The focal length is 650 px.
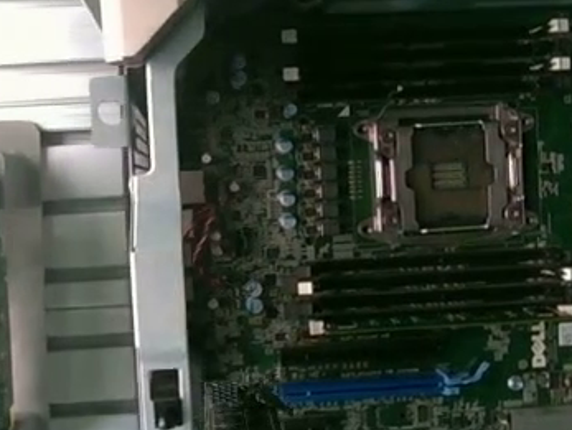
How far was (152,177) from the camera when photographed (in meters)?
0.22

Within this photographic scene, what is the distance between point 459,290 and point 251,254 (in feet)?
0.39

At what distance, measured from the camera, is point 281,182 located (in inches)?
14.24

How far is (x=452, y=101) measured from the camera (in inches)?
14.70

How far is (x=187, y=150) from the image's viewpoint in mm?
354

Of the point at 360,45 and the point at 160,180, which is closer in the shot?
the point at 160,180

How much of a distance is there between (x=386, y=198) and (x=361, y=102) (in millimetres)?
55

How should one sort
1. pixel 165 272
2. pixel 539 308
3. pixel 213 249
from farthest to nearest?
1. pixel 539 308
2. pixel 213 249
3. pixel 165 272

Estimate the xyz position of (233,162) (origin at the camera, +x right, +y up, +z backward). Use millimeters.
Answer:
(-30, 29, -358)

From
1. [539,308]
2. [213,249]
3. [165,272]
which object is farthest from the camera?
[539,308]

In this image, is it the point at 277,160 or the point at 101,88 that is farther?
the point at 277,160

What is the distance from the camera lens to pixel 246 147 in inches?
14.09

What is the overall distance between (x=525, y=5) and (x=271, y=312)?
22.1 cm

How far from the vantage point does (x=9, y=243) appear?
355 millimetres

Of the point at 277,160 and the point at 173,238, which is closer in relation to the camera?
the point at 173,238

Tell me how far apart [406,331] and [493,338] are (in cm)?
5.2

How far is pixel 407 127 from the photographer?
1.205 feet

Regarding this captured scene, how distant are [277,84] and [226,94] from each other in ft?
0.09

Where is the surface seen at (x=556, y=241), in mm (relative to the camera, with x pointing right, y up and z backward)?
(153, -15, -388)

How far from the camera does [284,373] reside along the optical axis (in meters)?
0.37

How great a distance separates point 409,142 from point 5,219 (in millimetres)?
231

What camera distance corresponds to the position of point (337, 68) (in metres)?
0.36

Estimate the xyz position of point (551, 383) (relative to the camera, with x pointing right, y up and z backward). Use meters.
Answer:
(0.151, -0.096, -0.390)
